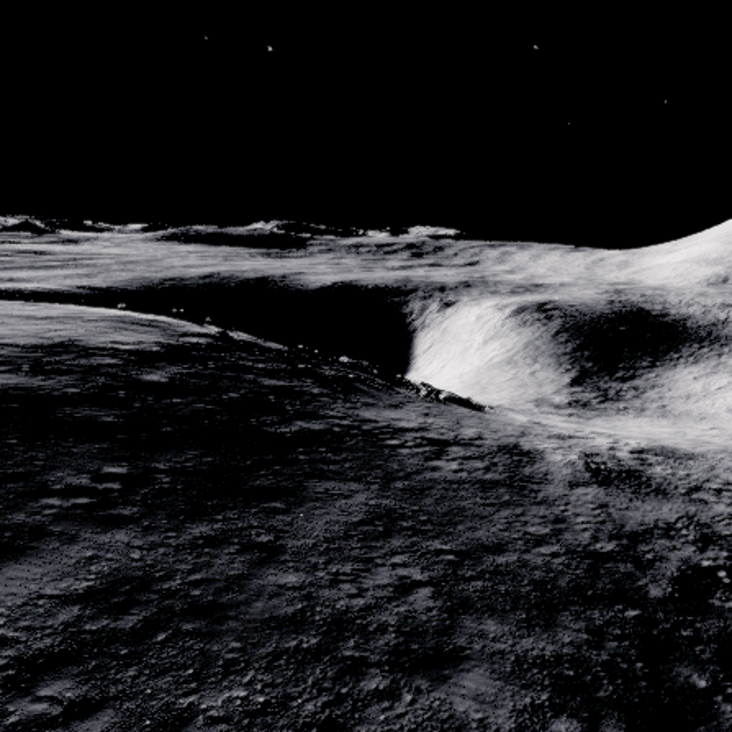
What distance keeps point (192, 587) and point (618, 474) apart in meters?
16.6

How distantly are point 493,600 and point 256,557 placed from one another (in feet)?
17.1

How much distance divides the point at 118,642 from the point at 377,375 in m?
23.0

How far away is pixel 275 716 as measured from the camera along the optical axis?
854 cm

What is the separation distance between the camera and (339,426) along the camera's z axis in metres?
19.7

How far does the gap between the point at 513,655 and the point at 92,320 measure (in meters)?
24.3

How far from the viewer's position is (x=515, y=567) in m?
13.1

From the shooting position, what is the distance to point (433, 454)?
19.0 meters

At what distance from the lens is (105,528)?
39.5 ft

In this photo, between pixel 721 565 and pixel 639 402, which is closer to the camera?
pixel 721 565

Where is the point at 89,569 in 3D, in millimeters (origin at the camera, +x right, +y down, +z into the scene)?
(-4999, 3694, 10838)

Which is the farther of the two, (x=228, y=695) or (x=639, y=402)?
(x=639, y=402)

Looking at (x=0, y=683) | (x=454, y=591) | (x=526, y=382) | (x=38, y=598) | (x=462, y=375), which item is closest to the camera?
(x=0, y=683)

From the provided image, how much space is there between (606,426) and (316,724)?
4008 cm

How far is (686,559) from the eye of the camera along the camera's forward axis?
14.7 meters

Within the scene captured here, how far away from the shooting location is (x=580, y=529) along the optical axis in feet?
50.8

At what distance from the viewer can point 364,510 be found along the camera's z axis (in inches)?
570

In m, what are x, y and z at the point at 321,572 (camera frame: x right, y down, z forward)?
(-0.82, 4.33, 11.81)

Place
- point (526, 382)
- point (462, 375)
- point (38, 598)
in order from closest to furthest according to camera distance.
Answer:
point (38, 598) < point (526, 382) < point (462, 375)

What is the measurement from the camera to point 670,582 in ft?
44.3

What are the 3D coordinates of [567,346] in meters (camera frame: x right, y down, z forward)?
(28.78, -2.75, 71.14)

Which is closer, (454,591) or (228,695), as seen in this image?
(228,695)

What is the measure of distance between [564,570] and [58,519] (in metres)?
11.6
